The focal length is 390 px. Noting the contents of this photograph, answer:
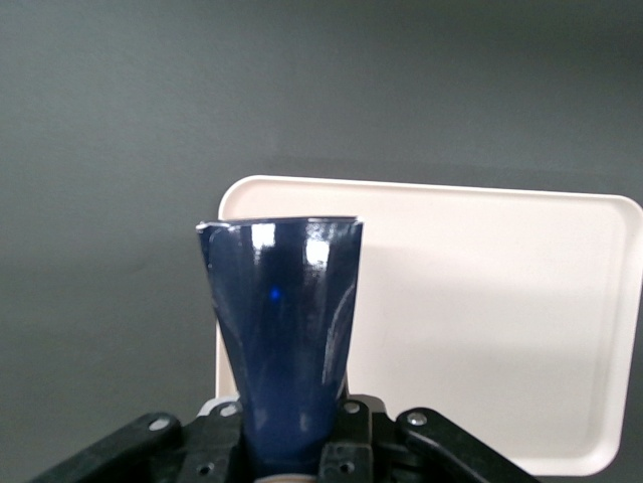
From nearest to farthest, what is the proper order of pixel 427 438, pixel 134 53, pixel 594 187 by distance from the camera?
pixel 427 438 → pixel 134 53 → pixel 594 187

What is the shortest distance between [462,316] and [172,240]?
0.823 feet

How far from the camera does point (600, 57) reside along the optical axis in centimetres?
31.8

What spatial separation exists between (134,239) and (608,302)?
1.340ft

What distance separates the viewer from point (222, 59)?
0.997 ft

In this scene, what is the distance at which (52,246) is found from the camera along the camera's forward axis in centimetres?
31.3

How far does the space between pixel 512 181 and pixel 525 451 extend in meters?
0.241

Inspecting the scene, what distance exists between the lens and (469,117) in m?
0.318

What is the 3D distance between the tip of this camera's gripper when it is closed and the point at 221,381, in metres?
0.191

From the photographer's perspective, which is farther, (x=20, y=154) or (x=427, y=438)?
(x=20, y=154)

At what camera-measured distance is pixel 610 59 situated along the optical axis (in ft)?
1.046

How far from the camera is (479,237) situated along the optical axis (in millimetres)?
325

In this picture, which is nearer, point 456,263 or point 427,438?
point 427,438

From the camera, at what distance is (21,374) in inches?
12.64

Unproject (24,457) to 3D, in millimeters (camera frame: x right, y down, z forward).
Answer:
(-251, 176, 327)

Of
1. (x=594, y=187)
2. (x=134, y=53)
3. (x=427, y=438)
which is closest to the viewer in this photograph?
(x=427, y=438)

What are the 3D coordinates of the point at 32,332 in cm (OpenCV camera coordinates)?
(-24.0, 7.0, 31.8)

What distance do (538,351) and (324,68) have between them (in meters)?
0.300

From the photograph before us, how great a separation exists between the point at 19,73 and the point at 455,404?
442mm

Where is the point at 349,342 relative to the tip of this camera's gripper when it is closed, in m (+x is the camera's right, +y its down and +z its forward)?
(0.019, -0.024, -0.048)

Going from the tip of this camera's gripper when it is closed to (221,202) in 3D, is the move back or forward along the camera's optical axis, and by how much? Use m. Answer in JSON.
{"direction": "forward", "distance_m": 0.147}

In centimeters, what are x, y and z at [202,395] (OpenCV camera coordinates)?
(-10.4, 12.7, 33.0)

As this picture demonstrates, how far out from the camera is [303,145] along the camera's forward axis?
0.314m

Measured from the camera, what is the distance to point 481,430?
344 mm

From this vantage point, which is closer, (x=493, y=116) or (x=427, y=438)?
(x=427, y=438)

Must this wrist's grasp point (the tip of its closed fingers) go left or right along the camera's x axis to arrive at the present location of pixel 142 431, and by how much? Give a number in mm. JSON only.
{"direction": "left", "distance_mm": 37}

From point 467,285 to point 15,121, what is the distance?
384mm
